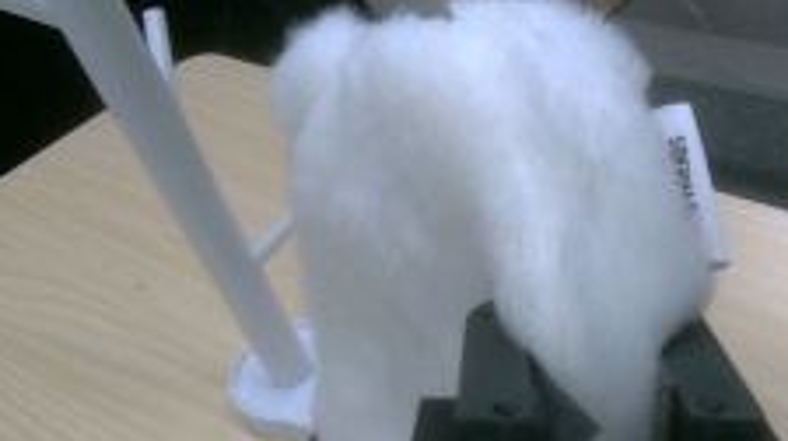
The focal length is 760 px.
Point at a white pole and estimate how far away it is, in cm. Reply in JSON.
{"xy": [96, 33], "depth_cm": 22.4}
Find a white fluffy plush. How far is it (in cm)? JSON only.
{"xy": [485, 187], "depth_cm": 9.3}
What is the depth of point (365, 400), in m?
0.167
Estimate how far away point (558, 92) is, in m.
0.095
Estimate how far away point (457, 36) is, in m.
0.104
